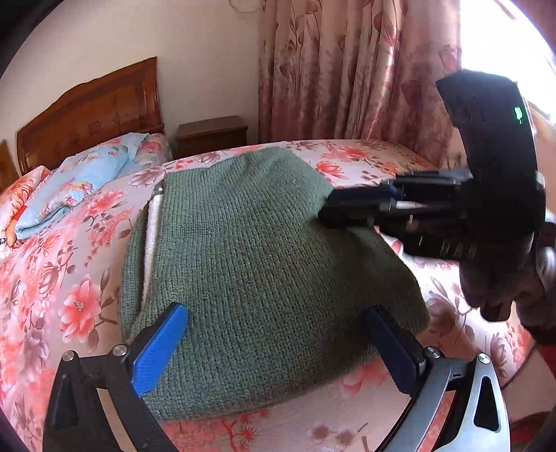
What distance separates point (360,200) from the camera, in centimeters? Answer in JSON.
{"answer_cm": 13}
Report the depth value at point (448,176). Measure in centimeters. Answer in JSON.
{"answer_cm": 11}
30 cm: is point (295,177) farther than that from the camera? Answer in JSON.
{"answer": false}
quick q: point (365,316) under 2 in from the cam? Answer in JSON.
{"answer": false}
